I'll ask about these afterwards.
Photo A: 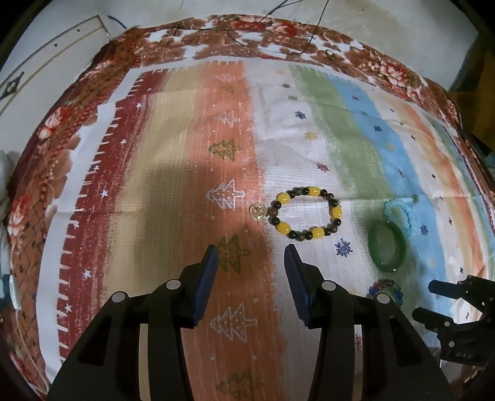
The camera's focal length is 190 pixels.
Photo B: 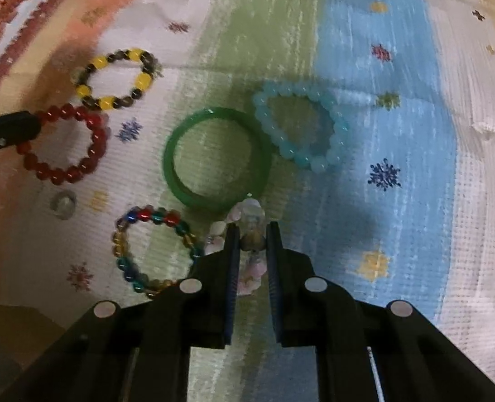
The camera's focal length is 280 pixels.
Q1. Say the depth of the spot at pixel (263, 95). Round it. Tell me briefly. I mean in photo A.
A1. It's about 32 cm away.

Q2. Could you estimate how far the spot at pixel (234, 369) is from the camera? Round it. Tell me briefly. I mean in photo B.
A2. Roughly 15 cm from the viewpoint.

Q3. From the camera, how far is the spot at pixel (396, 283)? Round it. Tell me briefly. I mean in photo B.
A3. Roughly 15 cm from the viewpoint.

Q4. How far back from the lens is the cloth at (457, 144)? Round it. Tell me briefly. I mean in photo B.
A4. The camera is 17 cm from the cloth at (457, 144).

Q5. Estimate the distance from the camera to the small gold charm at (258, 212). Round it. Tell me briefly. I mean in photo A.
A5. I'd say 21 cm.

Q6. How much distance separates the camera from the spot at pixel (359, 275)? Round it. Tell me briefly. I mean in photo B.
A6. Somewhere near 16 cm.

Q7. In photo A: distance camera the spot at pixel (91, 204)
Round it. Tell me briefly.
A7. About 19 cm.

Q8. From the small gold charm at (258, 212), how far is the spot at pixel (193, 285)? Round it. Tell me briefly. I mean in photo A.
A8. Roughly 14 cm in a straight line.

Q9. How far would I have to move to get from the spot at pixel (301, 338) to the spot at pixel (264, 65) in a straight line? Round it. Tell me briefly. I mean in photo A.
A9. They're about 54 cm apart.

